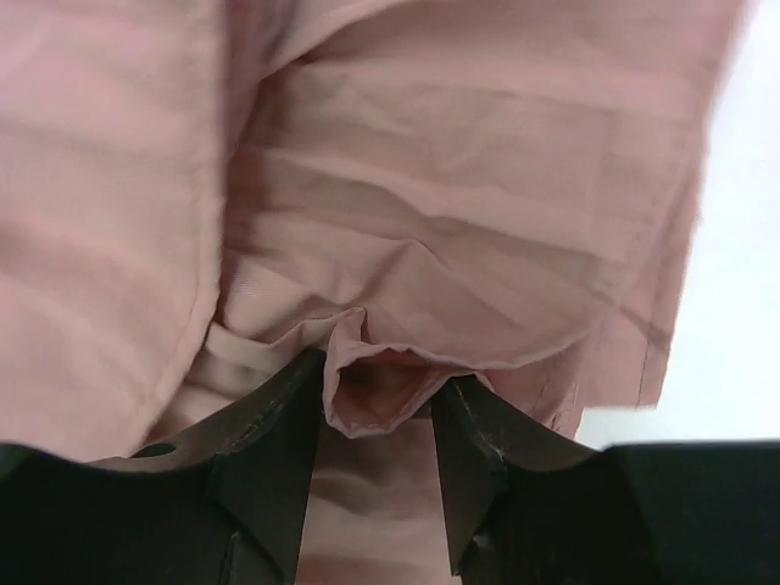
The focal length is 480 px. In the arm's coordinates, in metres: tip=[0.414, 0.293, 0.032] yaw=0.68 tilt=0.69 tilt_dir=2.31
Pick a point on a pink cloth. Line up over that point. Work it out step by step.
Pink cloth: at (453, 183)
Spot straight below the gripper: (375, 358)
Offset right in the picture ≈ 0.023 m
Offset up in the picture ≈ 0.052 m
Picture right, in the arm's axes = (cos(yaw), sin(yaw)) = (cos(0.68), sin(0.68)) = (0.778, 0.629)
Picture up, in the arm's axes = (-sin(yaw), cos(yaw)) = (-0.629, 0.778)
Move = offset right × picture right + offset up × picture up = 0.023 × (0.778, 0.629) + 0.052 × (-0.629, 0.778) = (-0.015, 0.055) m
Target = tip + move = (0.414, 0.293) + (-0.015, 0.055) = (0.399, 0.348) m
Distance to move = √((-0.015)² + 0.055²) = 0.057 m
Lined up already (within 0.02 m)? 0.057 ≥ 0.02, so no
